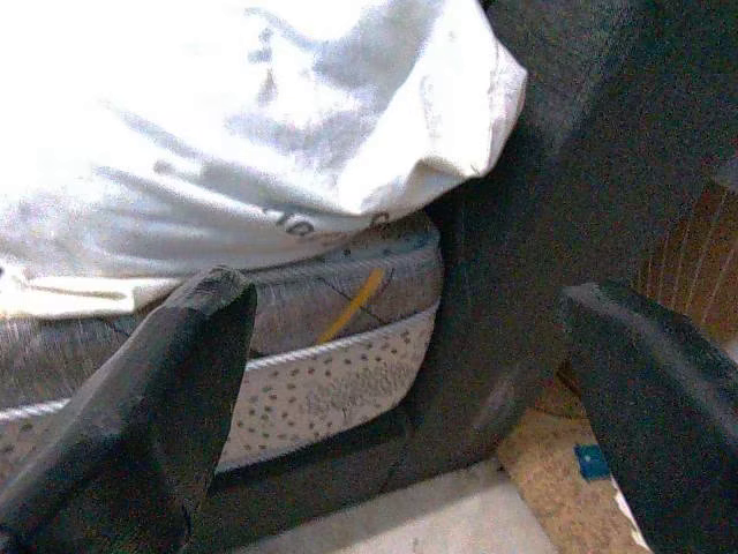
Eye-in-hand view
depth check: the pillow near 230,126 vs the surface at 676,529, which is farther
pillow near 230,126

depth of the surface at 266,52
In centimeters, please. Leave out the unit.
25.5

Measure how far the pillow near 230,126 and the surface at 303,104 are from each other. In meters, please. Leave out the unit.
0.043

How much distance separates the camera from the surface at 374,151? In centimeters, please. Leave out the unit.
27.7

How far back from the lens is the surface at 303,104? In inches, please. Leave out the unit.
10.3

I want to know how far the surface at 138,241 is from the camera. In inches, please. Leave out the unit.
10.1

